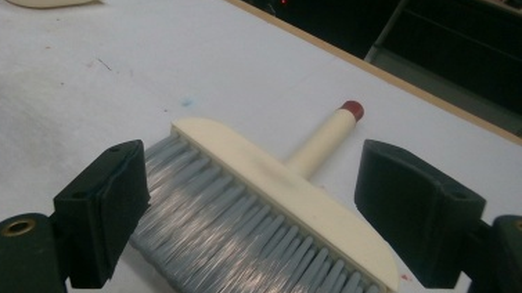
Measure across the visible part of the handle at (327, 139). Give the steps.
Physical size ≈ 2.1 cm
Edges: (317, 129), (336, 148)
Size in pixels = √((336 - 317)² + (148 - 129)²) = 27 px
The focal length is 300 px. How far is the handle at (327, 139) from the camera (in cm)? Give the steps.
Depth = focal length · physical size / size in pixels = 300 · 2.1 / 27 = 23.3 cm
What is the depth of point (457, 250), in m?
0.068
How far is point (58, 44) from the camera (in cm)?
27.8
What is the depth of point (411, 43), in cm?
143.9
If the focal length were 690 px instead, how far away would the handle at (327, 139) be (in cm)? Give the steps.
Depth = focal length · physical size / size in pixels = 690 · 2.1 / 27 = 53.7 cm
